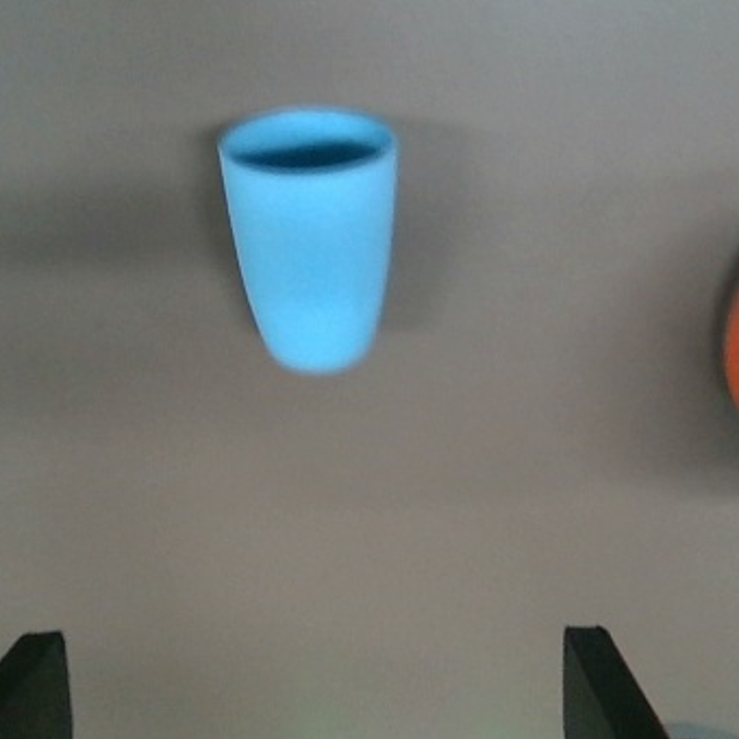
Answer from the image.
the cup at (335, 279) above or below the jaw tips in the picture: above
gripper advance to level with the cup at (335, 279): 8.2 inches
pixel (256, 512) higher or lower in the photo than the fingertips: higher
